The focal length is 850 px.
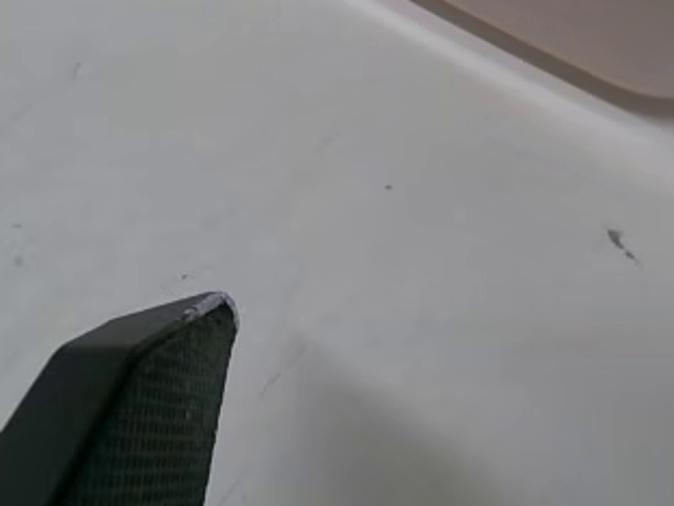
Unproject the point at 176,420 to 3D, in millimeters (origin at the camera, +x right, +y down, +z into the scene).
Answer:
(-15, 16, 85)

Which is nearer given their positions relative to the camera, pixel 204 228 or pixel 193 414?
pixel 193 414

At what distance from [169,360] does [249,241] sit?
2.17 inches

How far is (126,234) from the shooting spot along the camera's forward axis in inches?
5.62

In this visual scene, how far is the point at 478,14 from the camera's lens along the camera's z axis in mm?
142

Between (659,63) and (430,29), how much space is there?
0.043 metres

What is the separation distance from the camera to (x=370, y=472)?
11.9 centimetres

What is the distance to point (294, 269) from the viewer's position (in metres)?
0.135

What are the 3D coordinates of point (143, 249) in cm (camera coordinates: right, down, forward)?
(-3.1, -0.1, 14.1)

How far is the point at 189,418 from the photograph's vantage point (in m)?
0.090

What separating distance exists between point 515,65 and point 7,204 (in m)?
0.089

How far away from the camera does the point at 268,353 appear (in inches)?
5.12

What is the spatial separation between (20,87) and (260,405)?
75mm

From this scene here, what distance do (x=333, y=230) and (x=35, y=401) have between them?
0.070m

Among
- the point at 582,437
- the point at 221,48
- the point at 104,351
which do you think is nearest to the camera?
the point at 104,351

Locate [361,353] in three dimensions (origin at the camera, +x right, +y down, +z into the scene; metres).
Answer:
(0.004, 0.015, 0.127)

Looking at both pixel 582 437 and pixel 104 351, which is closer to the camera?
pixel 104 351

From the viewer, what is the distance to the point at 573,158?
0.442 ft

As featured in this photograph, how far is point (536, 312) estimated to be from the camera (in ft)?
0.411

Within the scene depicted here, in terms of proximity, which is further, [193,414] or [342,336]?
[342,336]

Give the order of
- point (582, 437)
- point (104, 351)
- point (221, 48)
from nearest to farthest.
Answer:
point (104, 351), point (582, 437), point (221, 48)

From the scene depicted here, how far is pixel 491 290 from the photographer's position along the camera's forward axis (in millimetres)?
128
